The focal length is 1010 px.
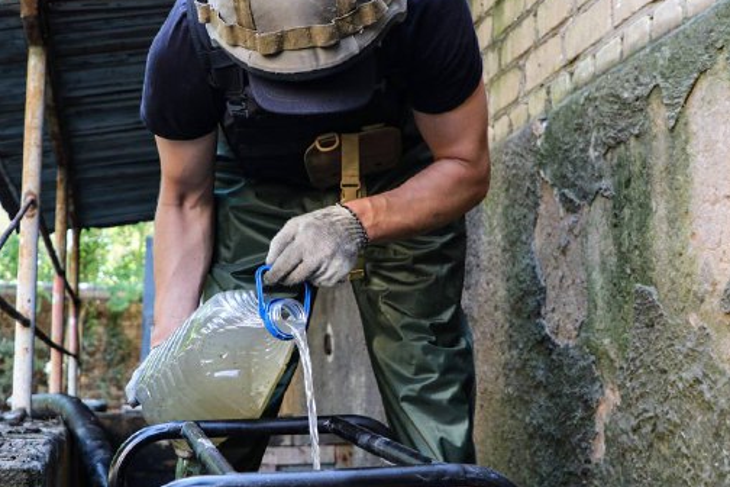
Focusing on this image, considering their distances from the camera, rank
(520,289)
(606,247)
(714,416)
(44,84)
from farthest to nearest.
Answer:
(44,84) → (520,289) → (606,247) → (714,416)

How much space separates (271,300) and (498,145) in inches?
64.5

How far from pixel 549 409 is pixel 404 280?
679mm

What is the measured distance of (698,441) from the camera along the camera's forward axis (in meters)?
2.17

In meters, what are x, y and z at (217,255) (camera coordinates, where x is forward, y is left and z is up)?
(2.62, 0.38, -0.03)

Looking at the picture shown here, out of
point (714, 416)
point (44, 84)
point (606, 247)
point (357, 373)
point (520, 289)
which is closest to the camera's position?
point (714, 416)

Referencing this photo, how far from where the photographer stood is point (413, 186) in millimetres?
2227

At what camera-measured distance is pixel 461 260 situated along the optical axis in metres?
2.55

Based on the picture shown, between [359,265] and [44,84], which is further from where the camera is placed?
[44,84]

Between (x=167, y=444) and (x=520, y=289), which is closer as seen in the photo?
(x=520, y=289)

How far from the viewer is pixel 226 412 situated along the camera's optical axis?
2191 millimetres

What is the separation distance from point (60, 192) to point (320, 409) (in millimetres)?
2029

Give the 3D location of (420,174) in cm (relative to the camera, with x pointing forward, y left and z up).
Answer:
(226, -12, 15)

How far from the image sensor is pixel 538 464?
116 inches

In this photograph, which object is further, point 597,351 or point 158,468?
point 158,468

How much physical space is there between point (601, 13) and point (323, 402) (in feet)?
10.5

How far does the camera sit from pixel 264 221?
258 centimetres

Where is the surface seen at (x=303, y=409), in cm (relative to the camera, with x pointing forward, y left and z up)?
(670, 41, -111)

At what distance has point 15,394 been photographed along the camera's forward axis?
3832 mm

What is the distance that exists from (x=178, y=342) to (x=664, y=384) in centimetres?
109

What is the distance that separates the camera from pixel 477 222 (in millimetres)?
3488

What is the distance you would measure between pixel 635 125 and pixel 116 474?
1.44 m

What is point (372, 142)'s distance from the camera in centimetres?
236
